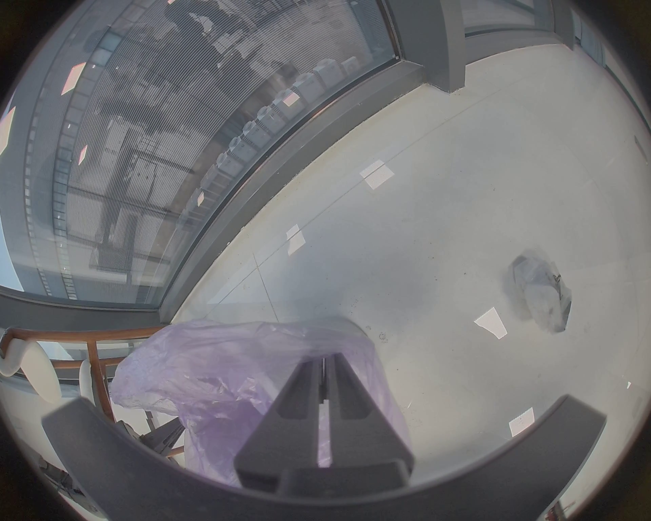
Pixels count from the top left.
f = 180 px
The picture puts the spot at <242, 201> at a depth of 41.4 centimetres.
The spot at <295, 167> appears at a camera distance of 38.9 centimetres.
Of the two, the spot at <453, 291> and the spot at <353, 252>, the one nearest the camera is the spot at <453, 291>.
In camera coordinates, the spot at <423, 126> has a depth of 27.9 centimetres.
